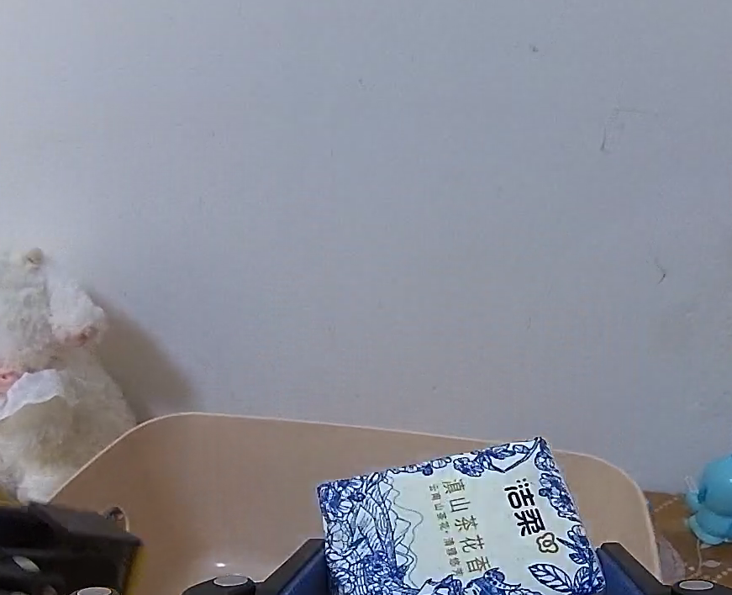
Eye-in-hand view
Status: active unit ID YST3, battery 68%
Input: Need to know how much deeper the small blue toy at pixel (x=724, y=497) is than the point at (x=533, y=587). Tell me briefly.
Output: Around 24.7 centimeters deeper.
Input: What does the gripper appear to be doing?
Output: It seems to be moving a packet it is holding into or out of a bin.
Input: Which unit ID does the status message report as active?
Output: The active unit ID is YST3.
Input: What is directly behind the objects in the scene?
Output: A plain, pale wall
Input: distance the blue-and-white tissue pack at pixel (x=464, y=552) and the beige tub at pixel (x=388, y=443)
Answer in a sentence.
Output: They're about 21.7 centimeters apart.
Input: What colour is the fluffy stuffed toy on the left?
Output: Creamy white
